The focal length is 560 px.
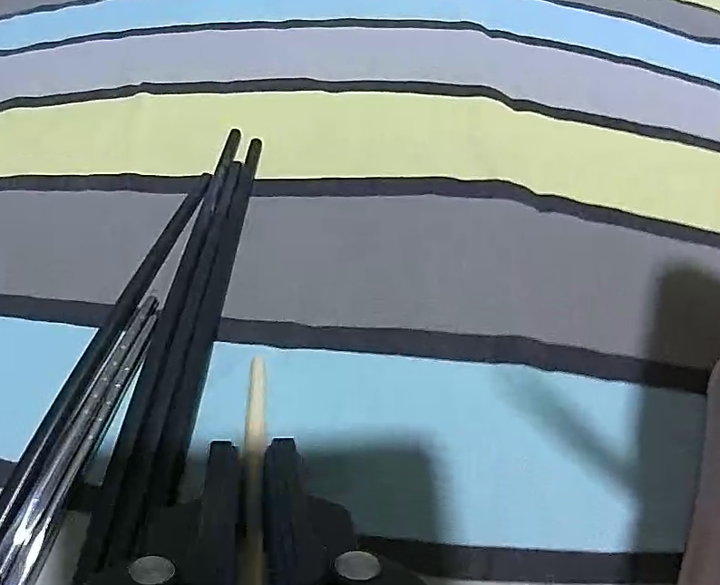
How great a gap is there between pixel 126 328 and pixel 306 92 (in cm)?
11.0

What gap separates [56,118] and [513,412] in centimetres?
20.1

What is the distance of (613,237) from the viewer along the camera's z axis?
16.1 centimetres

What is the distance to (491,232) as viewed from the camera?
161 mm

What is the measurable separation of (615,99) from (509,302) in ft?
0.388

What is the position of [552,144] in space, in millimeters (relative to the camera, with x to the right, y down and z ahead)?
(69, -51, 184)

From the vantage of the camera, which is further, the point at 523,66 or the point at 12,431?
the point at 523,66

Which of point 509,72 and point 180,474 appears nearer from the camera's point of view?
point 180,474

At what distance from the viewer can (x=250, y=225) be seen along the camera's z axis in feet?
0.532

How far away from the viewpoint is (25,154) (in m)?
0.186

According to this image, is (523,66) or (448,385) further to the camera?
(523,66)

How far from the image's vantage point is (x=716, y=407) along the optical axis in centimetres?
13.0

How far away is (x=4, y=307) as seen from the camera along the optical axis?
0.147 meters

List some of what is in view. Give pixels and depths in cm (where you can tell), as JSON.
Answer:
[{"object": "loose black chopsticks", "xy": [196, 292], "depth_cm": 14.9}, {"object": "striped cloth", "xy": [341, 129], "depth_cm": 18.6}, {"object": "wooden chopstick", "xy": [252, 528]}]

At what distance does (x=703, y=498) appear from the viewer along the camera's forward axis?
116 mm

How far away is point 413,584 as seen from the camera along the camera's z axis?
74 mm

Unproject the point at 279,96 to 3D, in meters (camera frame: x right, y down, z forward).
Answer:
(-0.028, -0.073, 0.197)

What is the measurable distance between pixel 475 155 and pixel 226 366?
0.105m
